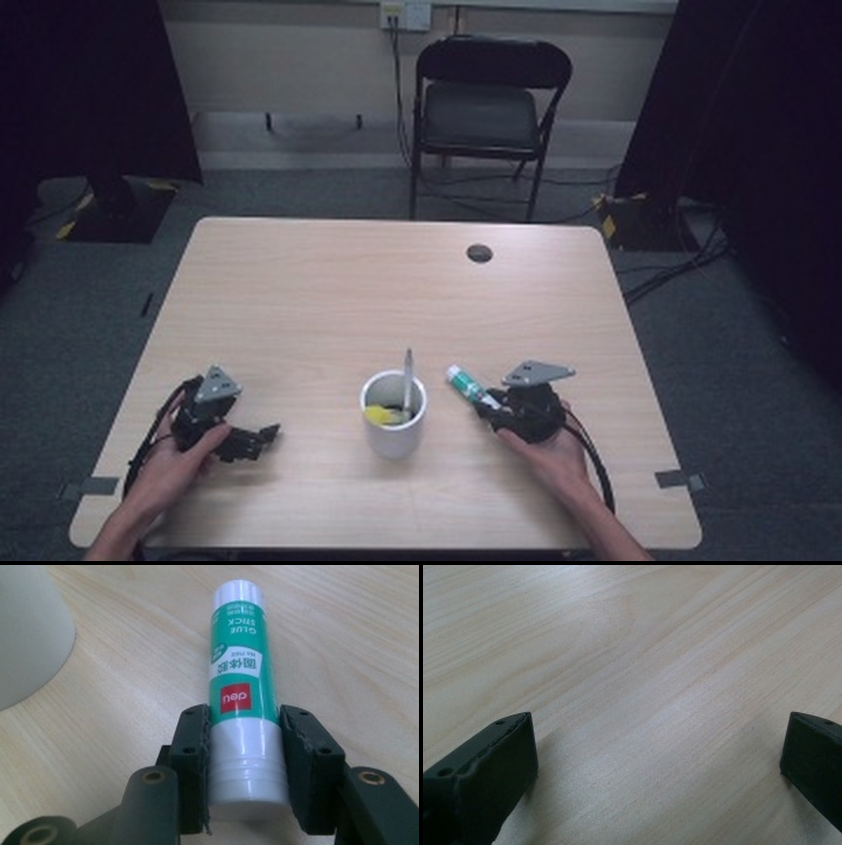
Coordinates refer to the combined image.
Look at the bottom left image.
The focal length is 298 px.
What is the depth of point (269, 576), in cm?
17.0
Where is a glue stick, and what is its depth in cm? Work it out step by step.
Position in the image: (242, 688)
Edge pixels: (210, 702), (274, 698)
Span in pixels = √((274 − 210)² + (702 − 698)²) = 64 px
Physical span ≈ 2.1 cm
Distance = focal length × physical span ÷ span in pixels = 298 × 2.1 ÷ 64 = 9.8 cm
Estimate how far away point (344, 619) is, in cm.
15.1
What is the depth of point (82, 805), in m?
0.109
